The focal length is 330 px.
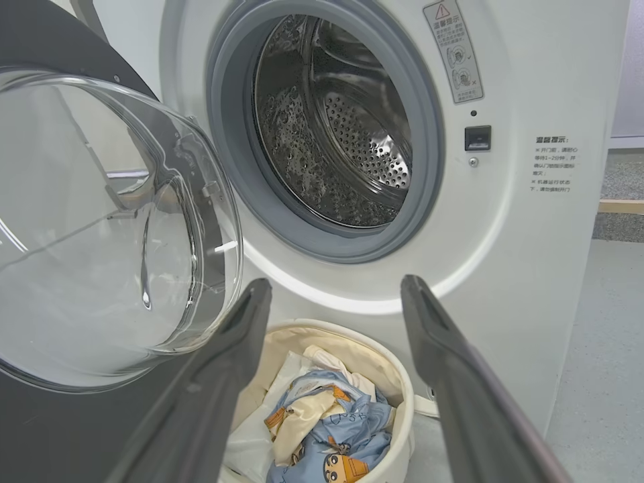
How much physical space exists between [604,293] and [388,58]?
28.69 inches

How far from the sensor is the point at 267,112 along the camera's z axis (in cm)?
53.0

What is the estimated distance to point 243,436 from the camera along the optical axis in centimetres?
48.4

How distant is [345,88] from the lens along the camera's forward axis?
0.669 m

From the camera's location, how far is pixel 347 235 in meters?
0.510

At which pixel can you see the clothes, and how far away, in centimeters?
(331, 430), 38.9 centimeters

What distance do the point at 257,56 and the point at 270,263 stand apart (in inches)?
12.51

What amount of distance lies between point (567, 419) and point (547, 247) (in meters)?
0.383

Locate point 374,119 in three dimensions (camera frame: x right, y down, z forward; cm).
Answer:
(10.9, -25.2, 67.9)

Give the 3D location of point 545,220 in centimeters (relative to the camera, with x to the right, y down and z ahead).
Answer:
(19.5, -1.8, 27.8)

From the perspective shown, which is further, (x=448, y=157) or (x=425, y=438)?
(x=425, y=438)

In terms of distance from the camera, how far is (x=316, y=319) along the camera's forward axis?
0.564 meters

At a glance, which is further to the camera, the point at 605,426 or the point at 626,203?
the point at 626,203

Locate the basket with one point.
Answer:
[405, 402]

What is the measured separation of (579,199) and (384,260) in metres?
0.231

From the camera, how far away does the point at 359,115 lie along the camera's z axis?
68.7 centimetres

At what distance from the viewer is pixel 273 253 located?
1.858ft

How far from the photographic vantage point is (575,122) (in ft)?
0.758
